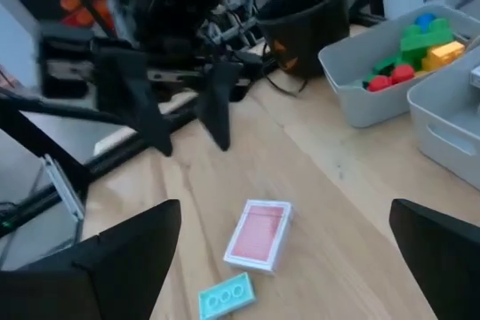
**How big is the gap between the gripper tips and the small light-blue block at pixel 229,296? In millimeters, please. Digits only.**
252

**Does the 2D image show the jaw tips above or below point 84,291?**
above

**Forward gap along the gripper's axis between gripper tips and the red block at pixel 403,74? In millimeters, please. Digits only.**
304

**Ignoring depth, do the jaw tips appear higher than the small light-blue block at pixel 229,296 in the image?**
yes

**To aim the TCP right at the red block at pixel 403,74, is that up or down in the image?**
up

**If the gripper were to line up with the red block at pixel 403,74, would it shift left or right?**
right

